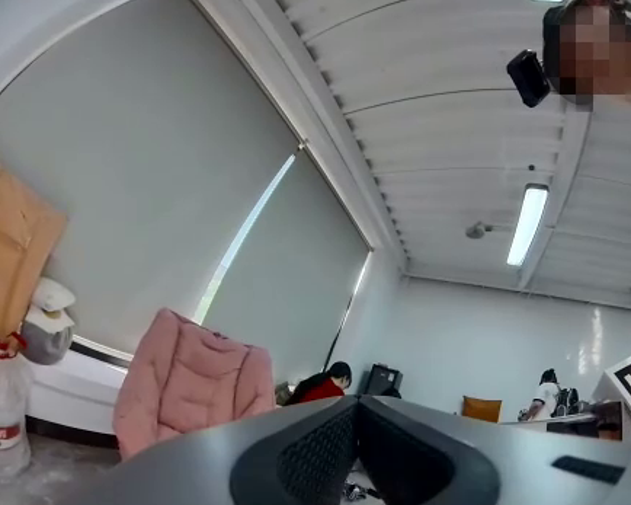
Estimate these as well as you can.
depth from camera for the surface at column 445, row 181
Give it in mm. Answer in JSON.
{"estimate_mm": 1994}
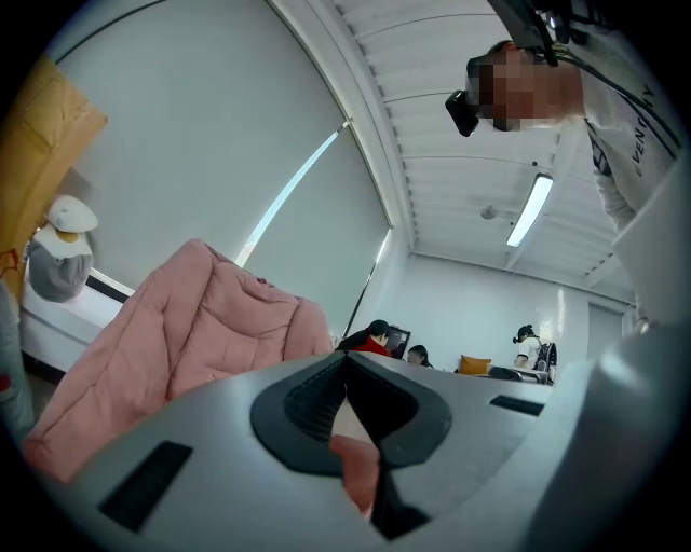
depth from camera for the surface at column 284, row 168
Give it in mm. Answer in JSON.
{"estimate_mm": 941}
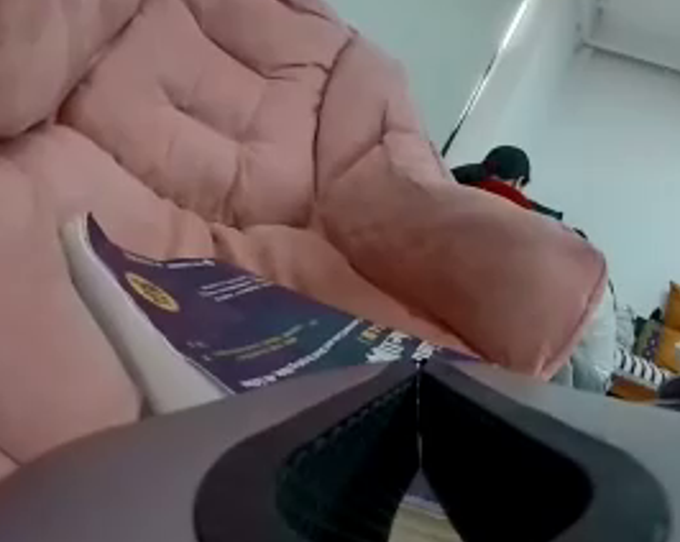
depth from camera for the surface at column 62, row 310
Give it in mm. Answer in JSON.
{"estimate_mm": 152}
